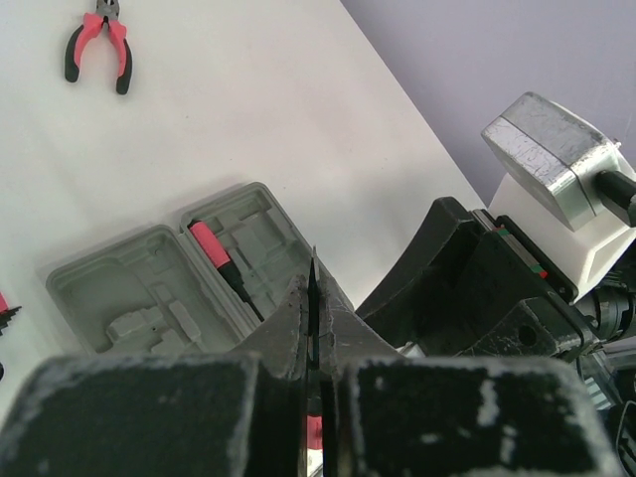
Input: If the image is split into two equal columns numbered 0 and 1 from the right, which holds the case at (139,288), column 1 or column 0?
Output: column 1
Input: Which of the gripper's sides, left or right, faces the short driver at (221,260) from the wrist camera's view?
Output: left
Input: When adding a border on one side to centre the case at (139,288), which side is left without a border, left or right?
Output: right
